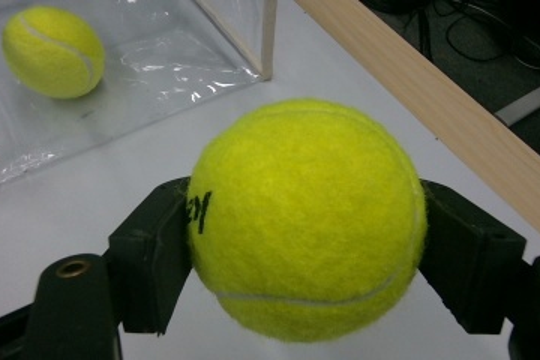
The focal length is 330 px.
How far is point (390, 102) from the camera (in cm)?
30.6
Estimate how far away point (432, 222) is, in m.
0.085
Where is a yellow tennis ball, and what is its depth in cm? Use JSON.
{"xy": [306, 201], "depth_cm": 7.1}
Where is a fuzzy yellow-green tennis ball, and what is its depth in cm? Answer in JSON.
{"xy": [51, 42], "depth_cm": 22.7}
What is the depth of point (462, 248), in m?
0.074
